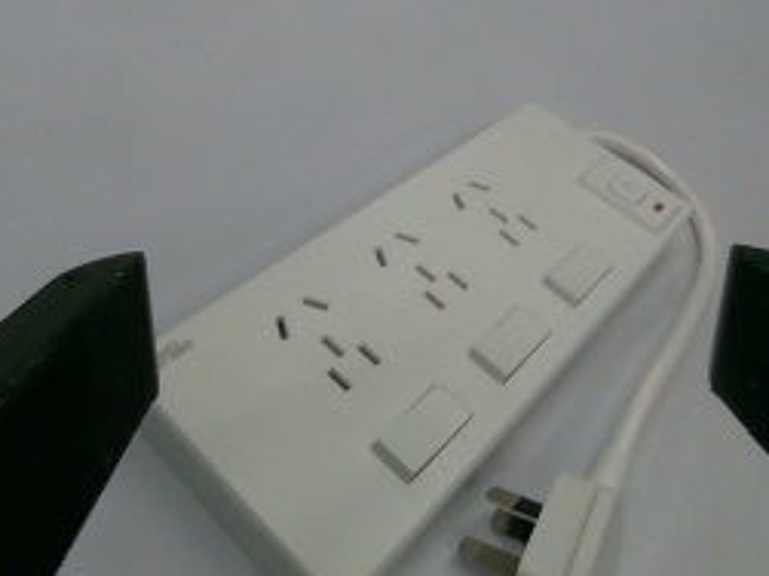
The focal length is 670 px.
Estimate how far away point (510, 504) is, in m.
0.181
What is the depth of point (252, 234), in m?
0.248
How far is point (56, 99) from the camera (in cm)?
27.7
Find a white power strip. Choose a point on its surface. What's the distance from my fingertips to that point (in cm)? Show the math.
Where the fingertips would meet: pixel (425, 280), depth ≈ 11.2 cm
White power strip: pixel (353, 375), depth ≈ 18.8 cm
Forward = object depth - fingertip depth = 18.8 - 11.2 = 7.6 cm
Right of the fingertips ≈ -1.3 cm
Down from the fingertips ≈ 3.1 cm
Straight-line distance = sqrt(forward^2 + right^2 + down^2) = sqrt(7.6^2 + (-1.3)^2 + 3.1^2) = 8.3 cm
